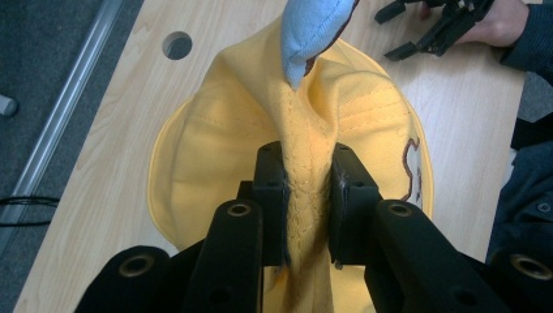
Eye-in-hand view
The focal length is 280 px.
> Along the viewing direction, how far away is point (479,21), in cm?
About 35.0 centimeters from the camera.
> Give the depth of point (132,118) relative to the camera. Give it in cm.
44.0 centimeters from the camera.
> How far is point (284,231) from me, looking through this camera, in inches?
I'd say 3.4 inches.
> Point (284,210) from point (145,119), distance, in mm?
Roughly 417 millimeters in a straight line.
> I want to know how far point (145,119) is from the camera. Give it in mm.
I'd say 438 millimeters.
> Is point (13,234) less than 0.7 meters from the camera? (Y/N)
N
